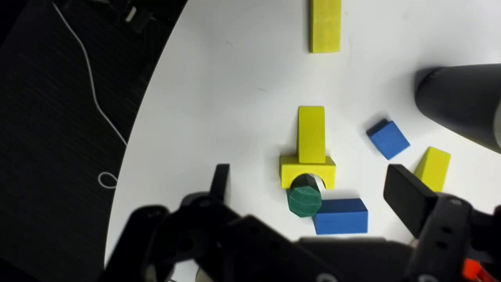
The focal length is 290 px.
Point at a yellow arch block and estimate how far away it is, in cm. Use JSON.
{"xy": [287, 174], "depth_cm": 33.1}
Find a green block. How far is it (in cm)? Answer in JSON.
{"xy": [305, 201], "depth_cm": 32.0}
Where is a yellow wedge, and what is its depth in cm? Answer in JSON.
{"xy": [311, 134], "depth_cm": 33.5}
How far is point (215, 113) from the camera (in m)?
0.34
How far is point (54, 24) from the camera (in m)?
0.99
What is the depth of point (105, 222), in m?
1.21
